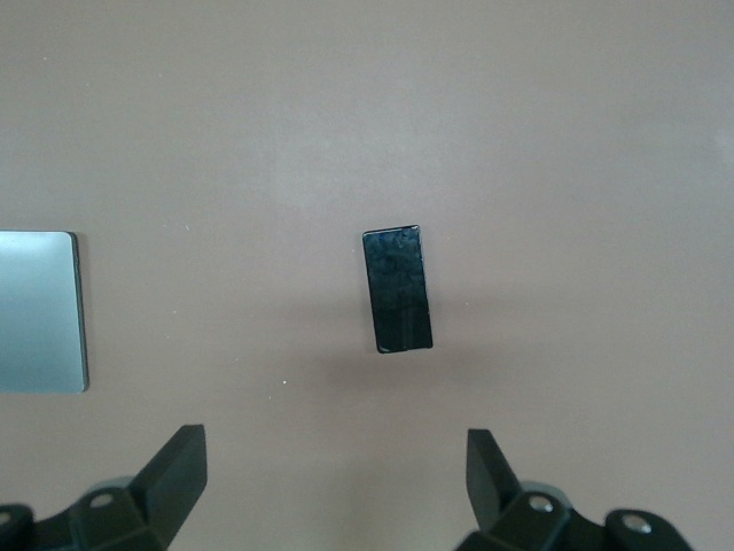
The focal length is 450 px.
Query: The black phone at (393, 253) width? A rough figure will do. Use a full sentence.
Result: From the image, the width of the black phone at (393, 253) is estimated at 3 inches.
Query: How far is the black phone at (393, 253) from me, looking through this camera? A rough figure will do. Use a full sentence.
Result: The distance from the camera to the black phone at (393, 253) is 22 inches.
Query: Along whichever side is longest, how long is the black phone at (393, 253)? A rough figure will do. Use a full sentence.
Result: In the real world, the longest dimension of the black phone at (393, 253) is about 6 inches.
